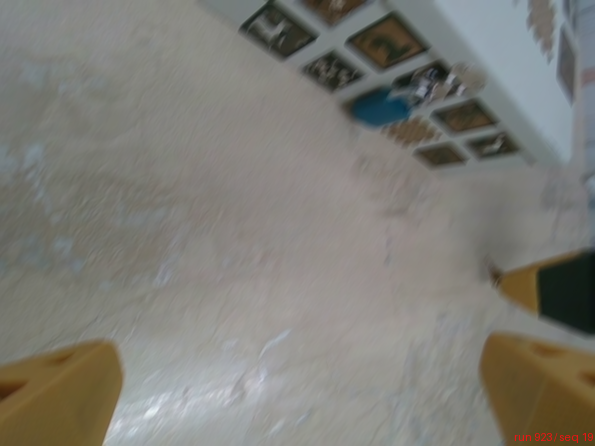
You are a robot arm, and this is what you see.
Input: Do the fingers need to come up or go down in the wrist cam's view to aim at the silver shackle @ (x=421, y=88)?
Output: up
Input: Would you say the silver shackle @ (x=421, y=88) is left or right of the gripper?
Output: right
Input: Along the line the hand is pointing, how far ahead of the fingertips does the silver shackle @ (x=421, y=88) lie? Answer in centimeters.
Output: 12.8 centimeters
